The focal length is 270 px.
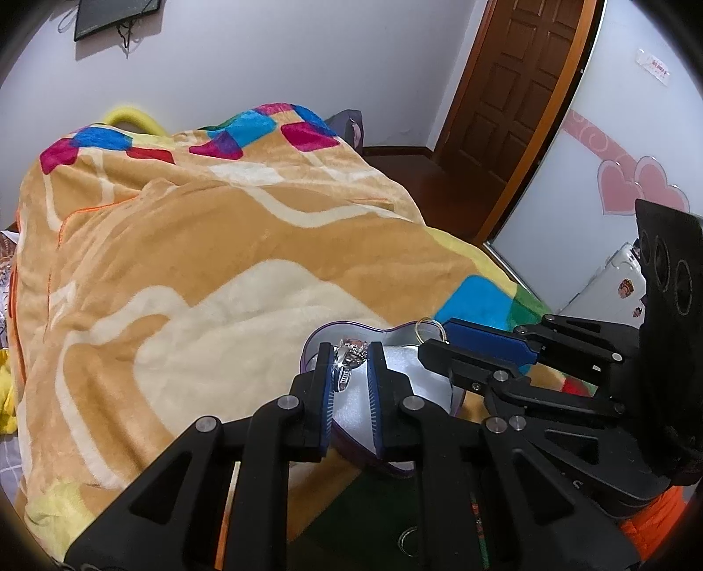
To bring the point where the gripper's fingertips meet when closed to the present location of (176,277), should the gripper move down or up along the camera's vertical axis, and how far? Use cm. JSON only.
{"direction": "up", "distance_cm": 3.9}

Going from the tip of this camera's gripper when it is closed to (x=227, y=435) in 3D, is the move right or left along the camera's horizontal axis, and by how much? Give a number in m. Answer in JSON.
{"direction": "left", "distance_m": 0.037}

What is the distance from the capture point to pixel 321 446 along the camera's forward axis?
6.7 cm

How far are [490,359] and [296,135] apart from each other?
23.32 inches

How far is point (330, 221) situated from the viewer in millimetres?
261

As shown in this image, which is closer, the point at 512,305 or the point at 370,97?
the point at 512,305

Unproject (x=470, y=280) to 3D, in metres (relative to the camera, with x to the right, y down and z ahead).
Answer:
(0.118, -0.003, 0.251)

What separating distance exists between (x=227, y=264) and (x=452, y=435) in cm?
19.3

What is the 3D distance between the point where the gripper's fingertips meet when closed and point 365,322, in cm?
7.2

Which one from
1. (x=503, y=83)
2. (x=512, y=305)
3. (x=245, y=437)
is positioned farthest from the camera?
(x=503, y=83)

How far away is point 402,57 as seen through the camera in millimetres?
1201

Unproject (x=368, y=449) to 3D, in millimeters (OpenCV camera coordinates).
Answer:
(8, 81, 114)

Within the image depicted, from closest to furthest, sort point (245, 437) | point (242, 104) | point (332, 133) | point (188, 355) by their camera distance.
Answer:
point (245, 437) < point (188, 355) < point (332, 133) < point (242, 104)

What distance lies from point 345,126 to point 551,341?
137.3 centimetres

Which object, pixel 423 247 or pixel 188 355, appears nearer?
pixel 188 355

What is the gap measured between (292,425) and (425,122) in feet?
7.183

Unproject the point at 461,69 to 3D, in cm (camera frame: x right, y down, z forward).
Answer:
(78.5, -154.1, 137.0)

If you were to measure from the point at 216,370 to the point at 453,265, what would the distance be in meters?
0.226

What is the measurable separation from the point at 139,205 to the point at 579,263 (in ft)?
4.214

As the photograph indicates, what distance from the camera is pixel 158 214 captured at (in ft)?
0.634

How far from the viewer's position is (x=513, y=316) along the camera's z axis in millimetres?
231

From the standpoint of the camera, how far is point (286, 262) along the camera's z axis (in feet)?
0.714

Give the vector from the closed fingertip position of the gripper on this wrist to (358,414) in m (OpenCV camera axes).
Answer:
(0.004, 0.035, 0.000)

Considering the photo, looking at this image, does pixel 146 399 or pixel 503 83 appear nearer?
pixel 146 399

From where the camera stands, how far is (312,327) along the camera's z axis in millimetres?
192

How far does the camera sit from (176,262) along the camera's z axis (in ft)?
0.596

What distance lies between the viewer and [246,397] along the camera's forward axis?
14.9cm
